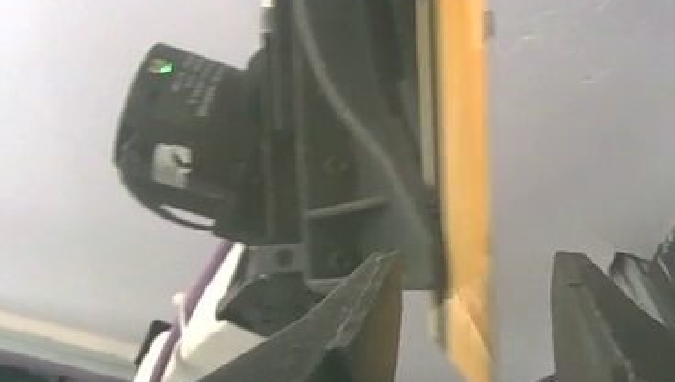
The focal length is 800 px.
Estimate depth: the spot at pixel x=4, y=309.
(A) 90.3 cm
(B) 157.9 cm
(A) 90.3 cm
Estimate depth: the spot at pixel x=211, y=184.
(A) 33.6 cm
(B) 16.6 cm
(A) 33.6 cm
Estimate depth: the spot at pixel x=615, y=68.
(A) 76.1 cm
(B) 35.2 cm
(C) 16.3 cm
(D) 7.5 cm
(A) 76.1 cm
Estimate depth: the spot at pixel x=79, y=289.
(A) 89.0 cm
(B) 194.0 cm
(A) 89.0 cm
